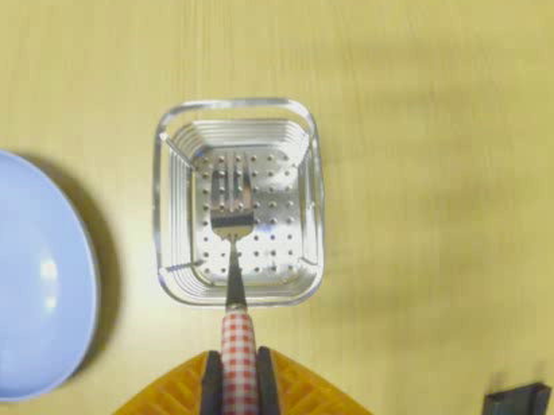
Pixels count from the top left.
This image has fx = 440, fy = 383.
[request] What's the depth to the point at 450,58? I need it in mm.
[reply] approx. 311 millimetres
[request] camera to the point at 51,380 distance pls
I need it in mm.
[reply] approx. 258 millimetres
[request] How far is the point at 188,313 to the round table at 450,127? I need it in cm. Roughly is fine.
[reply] approx. 24 centimetres
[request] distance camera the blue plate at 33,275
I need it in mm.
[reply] approx. 287 millimetres
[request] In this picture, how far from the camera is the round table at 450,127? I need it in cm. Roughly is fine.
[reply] approx. 31 centimetres
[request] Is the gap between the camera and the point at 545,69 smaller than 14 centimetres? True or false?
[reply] false
